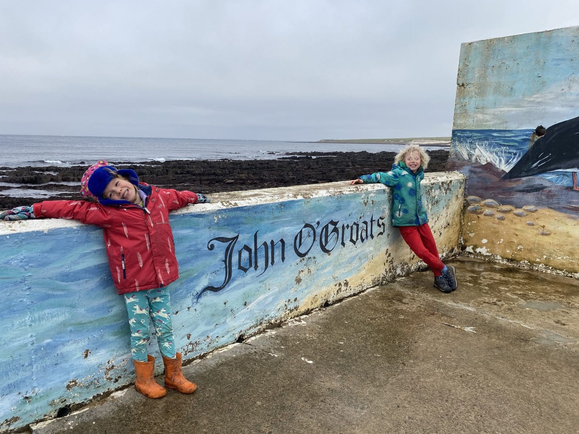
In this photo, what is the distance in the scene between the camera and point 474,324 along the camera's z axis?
3.24 meters

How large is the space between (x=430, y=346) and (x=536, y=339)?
85 centimetres

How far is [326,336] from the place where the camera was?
9.82ft

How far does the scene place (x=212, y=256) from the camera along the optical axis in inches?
104

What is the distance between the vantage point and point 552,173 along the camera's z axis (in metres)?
4.58

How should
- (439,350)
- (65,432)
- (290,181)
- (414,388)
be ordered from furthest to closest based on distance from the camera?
(290,181) → (439,350) → (414,388) → (65,432)

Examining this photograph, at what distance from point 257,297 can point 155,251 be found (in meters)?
1.03

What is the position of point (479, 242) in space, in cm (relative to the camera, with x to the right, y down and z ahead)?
(244, 32, 520)

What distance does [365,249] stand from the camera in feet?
12.7

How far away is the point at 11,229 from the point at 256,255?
4.92 ft

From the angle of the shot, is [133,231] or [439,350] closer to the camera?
[133,231]

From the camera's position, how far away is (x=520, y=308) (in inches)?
141

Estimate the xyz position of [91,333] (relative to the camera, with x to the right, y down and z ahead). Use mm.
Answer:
(-1056, 623, 2160)

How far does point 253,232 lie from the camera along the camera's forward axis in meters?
2.87

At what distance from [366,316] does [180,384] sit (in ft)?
5.46

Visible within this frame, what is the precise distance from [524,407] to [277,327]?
5.46ft

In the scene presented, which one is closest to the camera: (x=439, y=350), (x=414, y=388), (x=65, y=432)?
(x=65, y=432)

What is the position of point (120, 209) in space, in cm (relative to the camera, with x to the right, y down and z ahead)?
(-86, -4, 207)

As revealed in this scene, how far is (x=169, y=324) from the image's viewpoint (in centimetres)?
229

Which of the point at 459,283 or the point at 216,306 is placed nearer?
the point at 216,306

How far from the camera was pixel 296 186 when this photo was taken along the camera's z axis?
12.0 feet

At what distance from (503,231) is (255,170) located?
26.1 m

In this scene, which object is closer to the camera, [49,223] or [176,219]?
[49,223]
